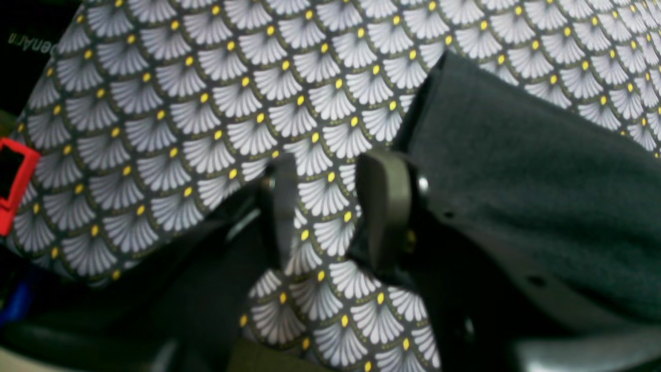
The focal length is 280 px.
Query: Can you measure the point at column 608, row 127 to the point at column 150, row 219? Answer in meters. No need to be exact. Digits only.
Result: 0.31
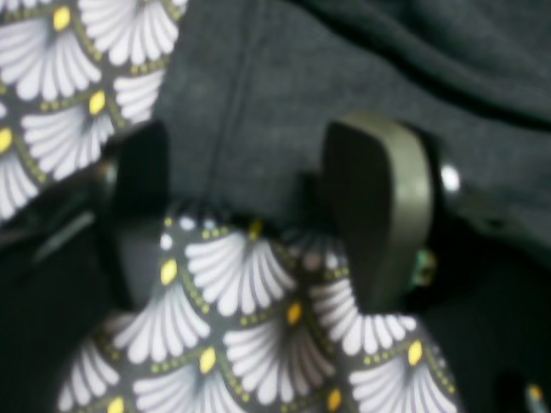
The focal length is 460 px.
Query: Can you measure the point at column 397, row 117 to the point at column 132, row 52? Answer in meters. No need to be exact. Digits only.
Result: 0.08
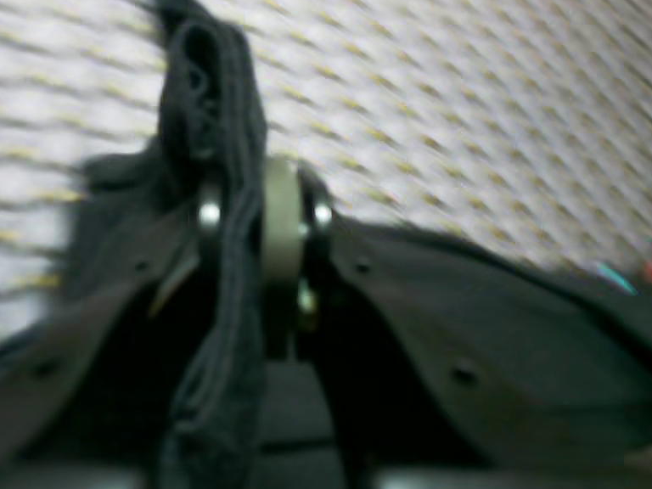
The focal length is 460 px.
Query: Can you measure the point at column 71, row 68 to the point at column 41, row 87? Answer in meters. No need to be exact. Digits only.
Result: 0.02
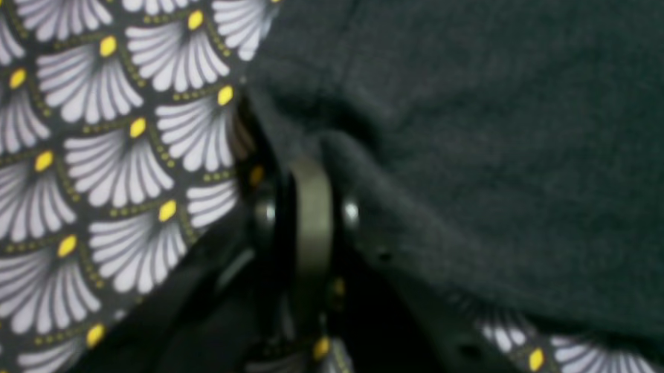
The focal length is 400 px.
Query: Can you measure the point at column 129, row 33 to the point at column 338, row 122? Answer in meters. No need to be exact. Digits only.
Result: 0.07
